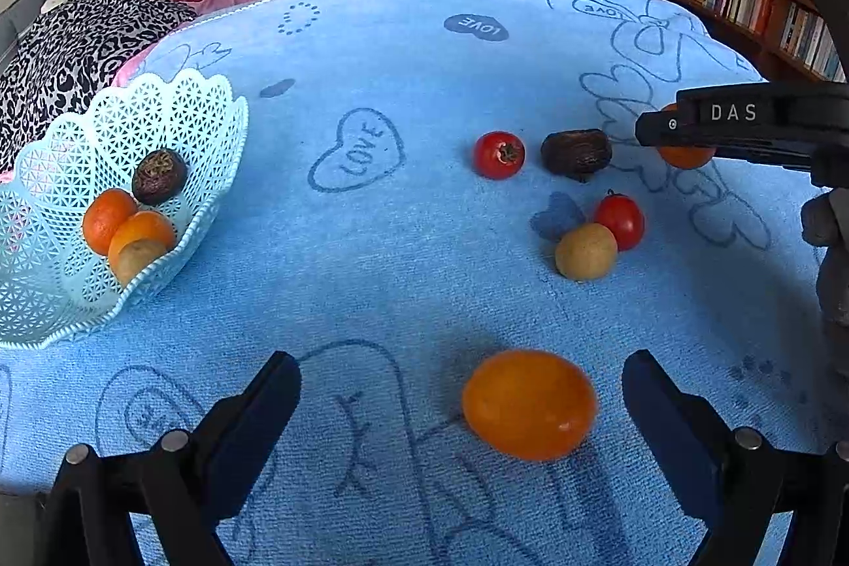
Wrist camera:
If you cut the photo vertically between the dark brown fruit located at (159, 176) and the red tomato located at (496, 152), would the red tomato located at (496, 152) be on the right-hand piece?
Yes.
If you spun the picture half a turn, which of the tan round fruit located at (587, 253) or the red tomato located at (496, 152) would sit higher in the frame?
The tan round fruit.
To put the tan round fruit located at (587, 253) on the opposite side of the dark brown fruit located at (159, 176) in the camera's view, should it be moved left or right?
Left.
